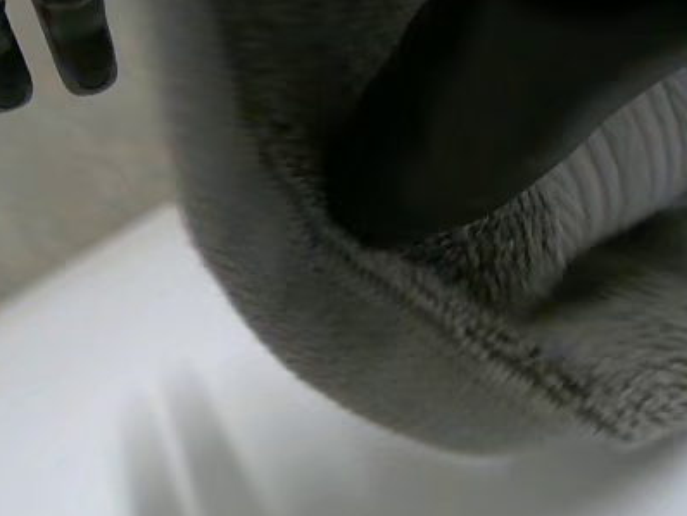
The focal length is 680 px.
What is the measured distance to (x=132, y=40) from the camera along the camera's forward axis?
62.4cm

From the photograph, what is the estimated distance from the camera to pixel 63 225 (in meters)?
0.640

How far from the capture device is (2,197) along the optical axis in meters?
0.614

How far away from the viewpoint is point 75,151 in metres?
0.629

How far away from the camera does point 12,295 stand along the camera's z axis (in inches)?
24.88

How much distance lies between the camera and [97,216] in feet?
2.134
